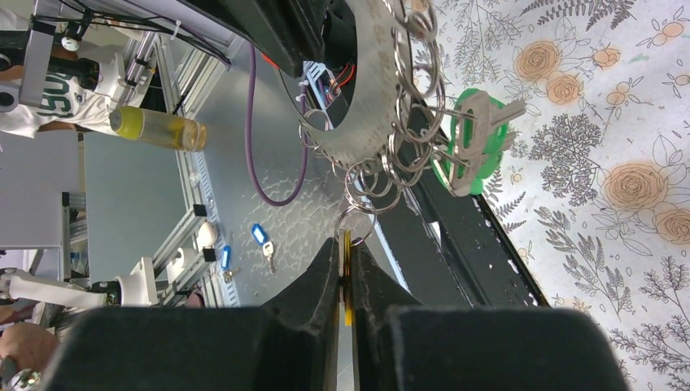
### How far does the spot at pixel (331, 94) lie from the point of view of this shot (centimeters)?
53.3 cm or so.

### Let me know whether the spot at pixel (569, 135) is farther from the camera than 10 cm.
Yes.

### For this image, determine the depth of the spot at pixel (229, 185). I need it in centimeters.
70.2 cm, roughly.

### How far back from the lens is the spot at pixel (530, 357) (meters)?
Close to 0.030 m.

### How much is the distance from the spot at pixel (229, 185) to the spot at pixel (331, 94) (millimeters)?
300 mm or so.

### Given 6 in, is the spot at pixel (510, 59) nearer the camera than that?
No.

